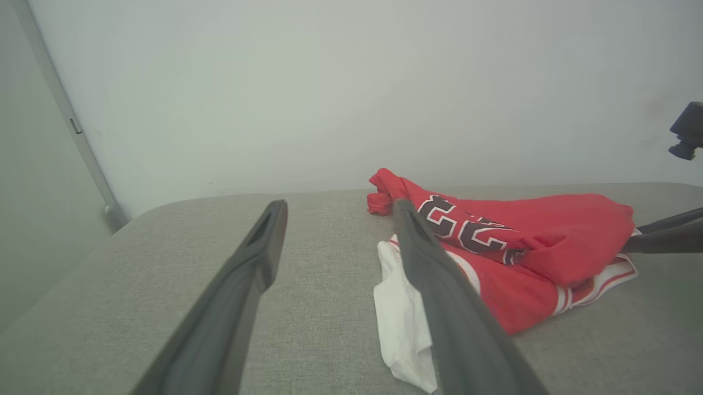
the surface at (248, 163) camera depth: 653mm
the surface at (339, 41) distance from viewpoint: 539mm
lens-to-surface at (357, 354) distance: 212mm
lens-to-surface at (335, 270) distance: 292mm
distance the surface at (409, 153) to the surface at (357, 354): 506mm
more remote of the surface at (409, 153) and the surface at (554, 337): the surface at (409, 153)
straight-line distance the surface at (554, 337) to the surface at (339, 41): 566mm
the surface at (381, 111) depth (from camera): 602mm
